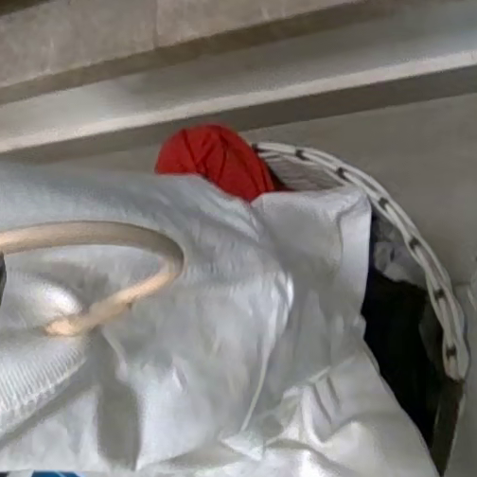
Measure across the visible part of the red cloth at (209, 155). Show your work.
Actual span: about 8.9 cm
Endpoints: (165, 142), (270, 174)
Span in the image = sqrt((270 - 165)^2 + (174 - 142)^2) = 110 px
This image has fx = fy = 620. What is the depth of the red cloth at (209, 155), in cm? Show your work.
Depth = focal length * actual span / span in the image = 620 * 8.9 / 110 = 50.2 cm
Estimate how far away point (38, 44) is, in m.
0.743
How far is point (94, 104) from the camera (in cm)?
84.8
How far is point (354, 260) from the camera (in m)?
0.432
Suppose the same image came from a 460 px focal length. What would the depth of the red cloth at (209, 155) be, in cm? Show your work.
Depth = focal length * actual span / span in the image = 460 * 8.9 / 110 = 37.2 cm
